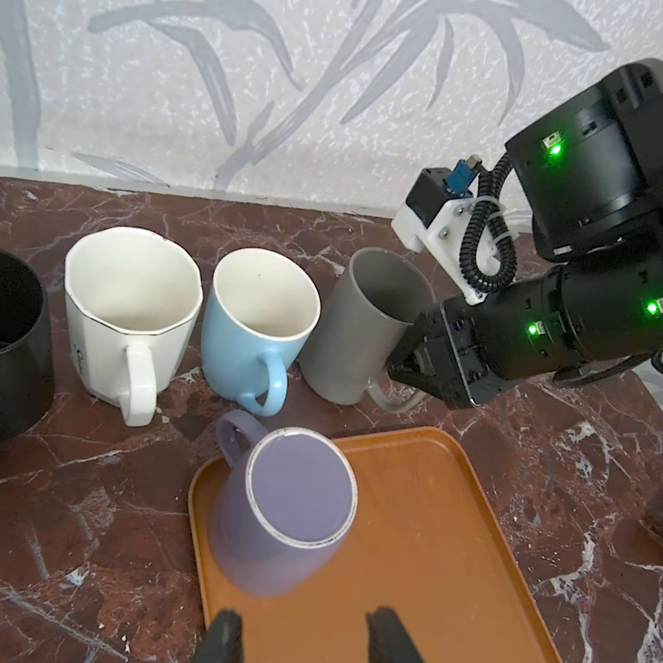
> If I nudge the grey mug at (362, 329) closer to the pale blue mug at (244, 360), which way does it travel in the photo, right or left?
left
> Sweeping the gripper from the image's right edge toward its left edge, which object does it meet first, the pale blue mug at (244, 360) or the grey mug at (362, 329)?
the grey mug
